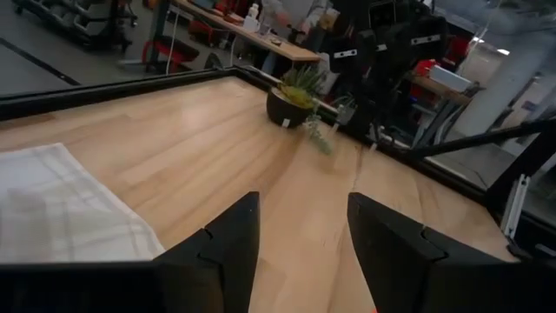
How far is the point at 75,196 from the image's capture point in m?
0.251

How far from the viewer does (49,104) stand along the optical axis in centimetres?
33.9

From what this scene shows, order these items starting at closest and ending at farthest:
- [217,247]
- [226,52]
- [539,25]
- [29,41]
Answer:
[217,247]
[29,41]
[226,52]
[539,25]

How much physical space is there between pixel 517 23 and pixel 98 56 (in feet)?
17.621

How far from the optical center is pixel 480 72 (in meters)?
4.221

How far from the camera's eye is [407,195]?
0.562 meters

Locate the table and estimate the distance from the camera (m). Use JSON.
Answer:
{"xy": [174, 183], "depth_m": 0.324}

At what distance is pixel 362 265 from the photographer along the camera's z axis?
0.304 ft

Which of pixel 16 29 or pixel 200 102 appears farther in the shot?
pixel 16 29

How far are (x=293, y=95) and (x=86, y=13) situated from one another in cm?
286.5

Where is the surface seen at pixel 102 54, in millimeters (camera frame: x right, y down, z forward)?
(-1756, -1036, 2747)

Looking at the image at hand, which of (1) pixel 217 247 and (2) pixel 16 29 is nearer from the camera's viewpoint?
(1) pixel 217 247

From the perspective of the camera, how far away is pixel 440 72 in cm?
232.9

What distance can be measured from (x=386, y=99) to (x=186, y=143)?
1.573ft

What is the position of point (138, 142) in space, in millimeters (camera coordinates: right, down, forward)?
(-183, -22, 363)

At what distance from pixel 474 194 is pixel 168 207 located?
73.6 cm

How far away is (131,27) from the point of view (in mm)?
3418

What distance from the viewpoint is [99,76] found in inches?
92.32
